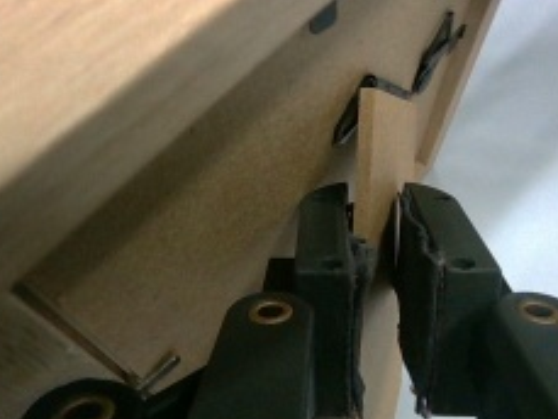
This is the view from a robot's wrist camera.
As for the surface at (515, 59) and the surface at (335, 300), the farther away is the surface at (515, 59).
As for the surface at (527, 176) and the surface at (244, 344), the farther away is the surface at (527, 176).
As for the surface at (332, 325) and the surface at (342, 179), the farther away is the surface at (342, 179).
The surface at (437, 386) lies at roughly 7.2 cm from the camera.
